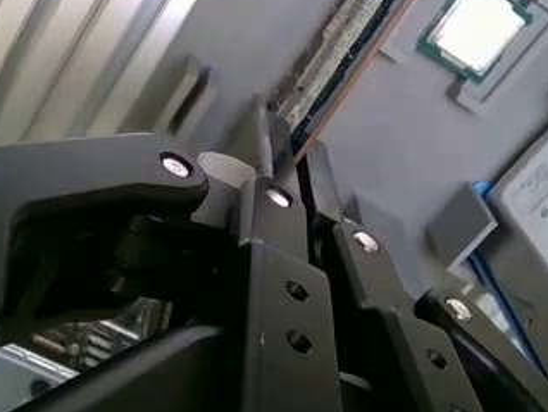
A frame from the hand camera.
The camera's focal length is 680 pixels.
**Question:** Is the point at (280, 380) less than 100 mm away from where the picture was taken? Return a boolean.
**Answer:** true

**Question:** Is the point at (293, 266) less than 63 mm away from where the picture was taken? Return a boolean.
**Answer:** false

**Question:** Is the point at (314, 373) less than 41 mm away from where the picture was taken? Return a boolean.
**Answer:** false

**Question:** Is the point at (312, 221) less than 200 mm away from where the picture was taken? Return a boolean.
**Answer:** true

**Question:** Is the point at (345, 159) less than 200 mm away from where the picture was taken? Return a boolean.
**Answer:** false

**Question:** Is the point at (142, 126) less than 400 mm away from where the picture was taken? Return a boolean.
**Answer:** true

